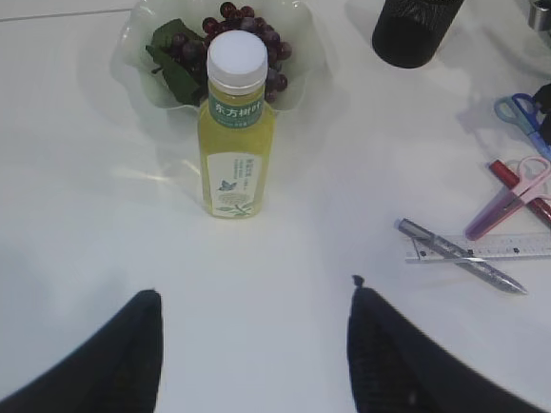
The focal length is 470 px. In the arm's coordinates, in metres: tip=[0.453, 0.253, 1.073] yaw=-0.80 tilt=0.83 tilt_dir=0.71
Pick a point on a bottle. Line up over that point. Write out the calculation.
Bottle: pixel (237, 117)
Spot straight below the gripper: (225, 399)
Gap right in the picture ≈ 0.000 m
Gap up in the picture ≈ 0.176 m
Picture right, in the arm's axes = (cos(yaw), sin(yaw)) = (cos(-0.80), sin(-0.80)) = (0.697, -0.717)
Picture up, in the arm's axes = (-sin(yaw), cos(yaw)) = (0.717, 0.697)
Move = gap right × picture right + gap up × picture up = 0.000 × (0.697, -0.717) + 0.176 × (0.717, 0.697) = (0.126, 0.123) m
New position = tip + move = (0.453, 0.253) + (0.126, 0.123) = (0.579, 0.376) m
Distance to move = √(0.126² + 0.123²) = 0.176 m
Lined up before moving (within 0.02 m)? 0.176 ≥ 0.02, so no
